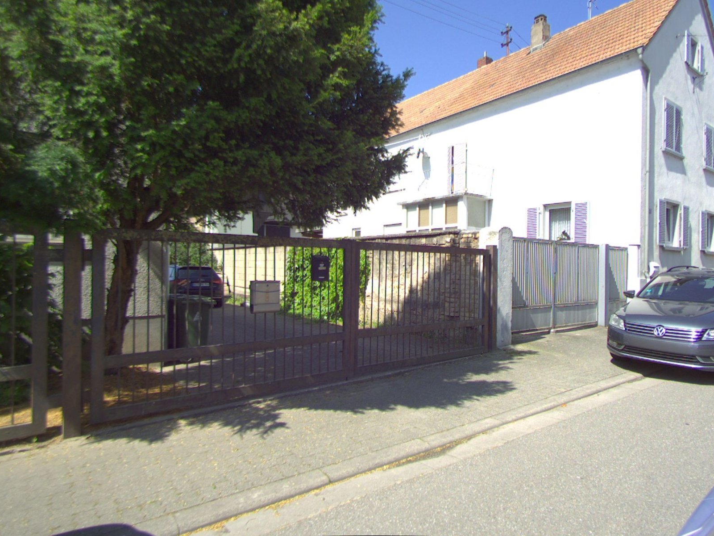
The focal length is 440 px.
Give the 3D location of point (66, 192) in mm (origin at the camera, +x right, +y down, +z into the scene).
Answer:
(-2118, -530, 3335)

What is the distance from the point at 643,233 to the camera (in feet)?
35.9

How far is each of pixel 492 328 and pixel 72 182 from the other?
6.11m

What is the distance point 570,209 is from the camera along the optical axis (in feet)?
42.3

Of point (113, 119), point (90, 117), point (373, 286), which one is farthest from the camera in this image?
point (373, 286)

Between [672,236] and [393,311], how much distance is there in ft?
29.3

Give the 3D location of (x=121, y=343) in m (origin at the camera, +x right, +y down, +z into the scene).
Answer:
(-3.09, 0.96, 5.98)

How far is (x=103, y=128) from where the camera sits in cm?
336

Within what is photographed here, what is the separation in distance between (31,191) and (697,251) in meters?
16.0

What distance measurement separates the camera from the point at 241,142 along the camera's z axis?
4004mm

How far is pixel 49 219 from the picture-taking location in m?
3.72

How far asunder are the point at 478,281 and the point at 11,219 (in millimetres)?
6362

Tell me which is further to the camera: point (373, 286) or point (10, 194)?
point (373, 286)

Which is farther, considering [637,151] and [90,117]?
[637,151]

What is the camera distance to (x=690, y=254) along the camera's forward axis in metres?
12.7

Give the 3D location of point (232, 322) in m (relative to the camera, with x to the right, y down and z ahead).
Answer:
(-2.90, 1.24, 10.55)

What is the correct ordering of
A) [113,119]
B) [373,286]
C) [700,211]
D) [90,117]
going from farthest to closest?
[700,211] → [373,286] → [113,119] → [90,117]

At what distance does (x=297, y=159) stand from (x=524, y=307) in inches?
236

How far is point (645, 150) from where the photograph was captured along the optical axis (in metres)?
10.9

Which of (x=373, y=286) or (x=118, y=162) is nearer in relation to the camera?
(x=118, y=162)

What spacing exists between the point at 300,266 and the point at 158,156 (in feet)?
30.4

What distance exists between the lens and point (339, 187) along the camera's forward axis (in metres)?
5.41

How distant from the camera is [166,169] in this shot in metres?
3.54
